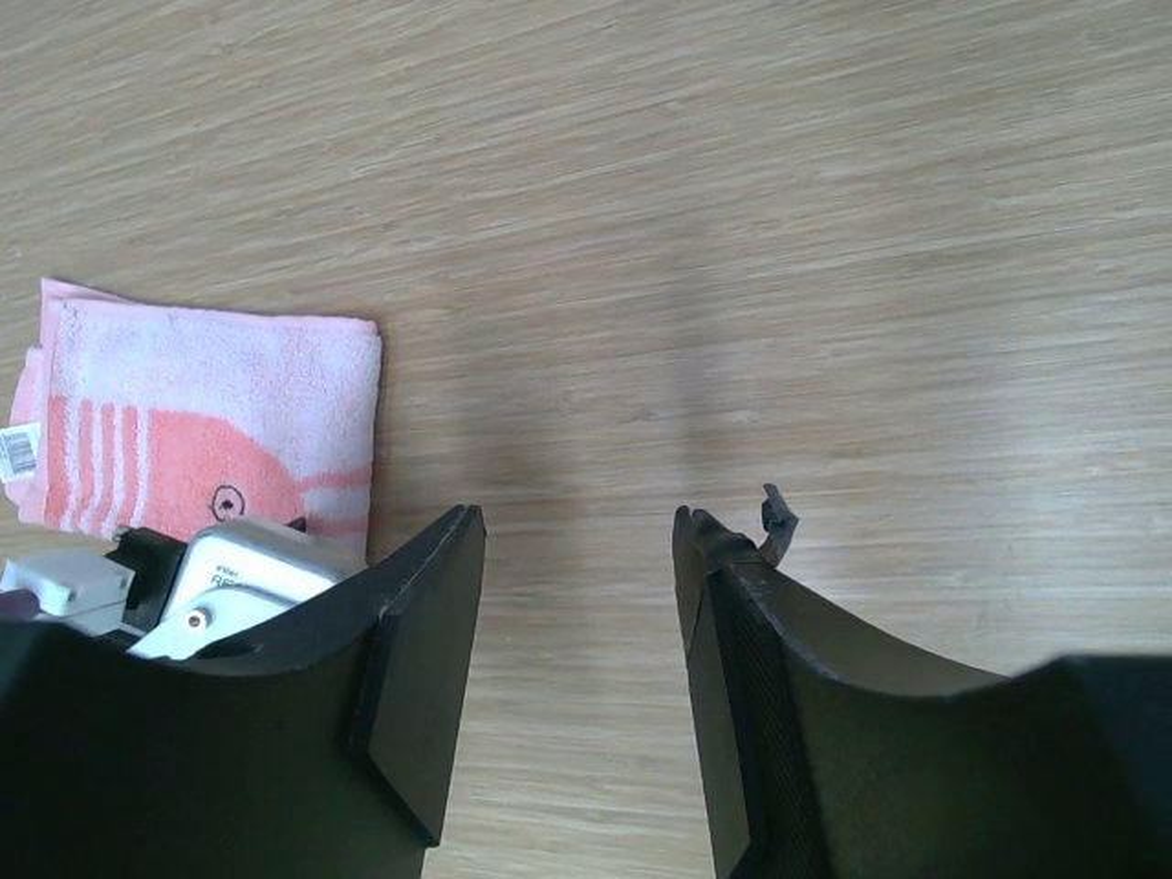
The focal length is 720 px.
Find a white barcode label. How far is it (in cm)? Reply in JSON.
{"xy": [19, 440], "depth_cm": 41.5}
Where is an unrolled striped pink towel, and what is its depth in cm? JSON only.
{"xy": [189, 420], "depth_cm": 36.6}
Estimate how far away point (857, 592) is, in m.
0.280
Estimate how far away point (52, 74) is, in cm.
40.5
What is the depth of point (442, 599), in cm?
10.9
